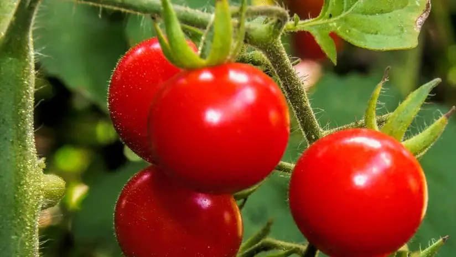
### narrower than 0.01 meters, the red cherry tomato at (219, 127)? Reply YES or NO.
NO

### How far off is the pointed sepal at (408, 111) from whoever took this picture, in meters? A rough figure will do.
0.18 meters

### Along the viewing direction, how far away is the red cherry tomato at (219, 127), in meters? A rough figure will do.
0.16 meters

